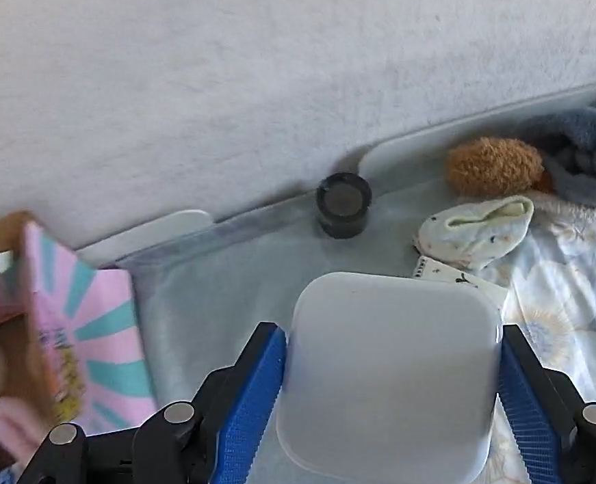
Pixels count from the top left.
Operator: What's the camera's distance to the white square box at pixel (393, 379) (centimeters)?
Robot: Around 10.4 centimeters
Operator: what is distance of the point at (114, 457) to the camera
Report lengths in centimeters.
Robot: Around 7.4 centimeters
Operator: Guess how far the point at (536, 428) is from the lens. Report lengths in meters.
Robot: Around 0.072 meters
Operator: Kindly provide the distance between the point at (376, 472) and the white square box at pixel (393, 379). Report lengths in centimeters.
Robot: Around 2.7 centimeters
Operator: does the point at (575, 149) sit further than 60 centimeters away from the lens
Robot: No
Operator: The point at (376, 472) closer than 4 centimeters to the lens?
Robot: No
